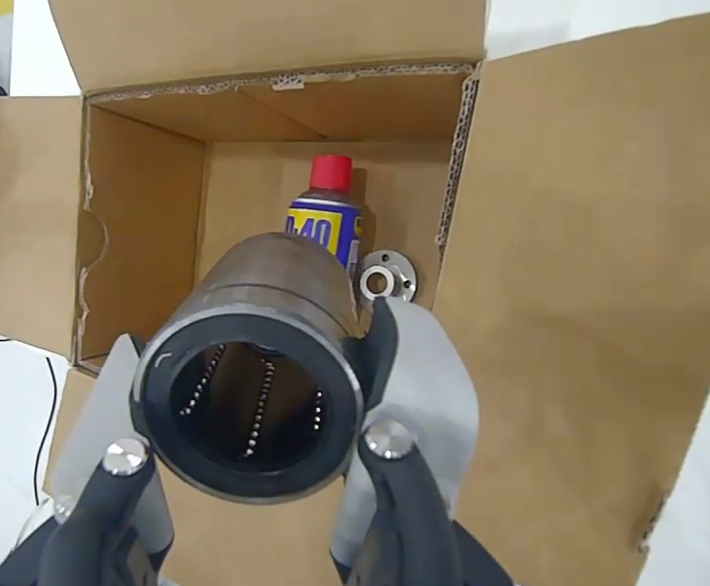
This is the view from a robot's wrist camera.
Query: Which is at less depth: pixel (x=440, y=582) or the steel bearing sleeve @ (x=254, y=389)?
Result: Pixel (x=440, y=582)
Query: How far is pixel (x=374, y=489) from where the picture was taken?
Result: 82 millimeters
Query: what's the real distance pixel (x=39, y=552) to the steel bearing sleeve @ (x=254, y=389)
Result: 67 millimeters
Query: I want to know how far pixel (x=419, y=167) is from the camera.
Result: 418 millimeters
